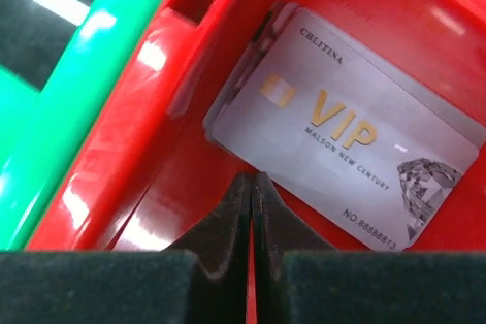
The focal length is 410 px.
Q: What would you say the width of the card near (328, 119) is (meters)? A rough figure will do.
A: 0.06 meters.
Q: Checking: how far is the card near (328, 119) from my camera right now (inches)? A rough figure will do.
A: 6 inches.
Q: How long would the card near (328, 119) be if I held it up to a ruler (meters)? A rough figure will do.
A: 0.09 meters.
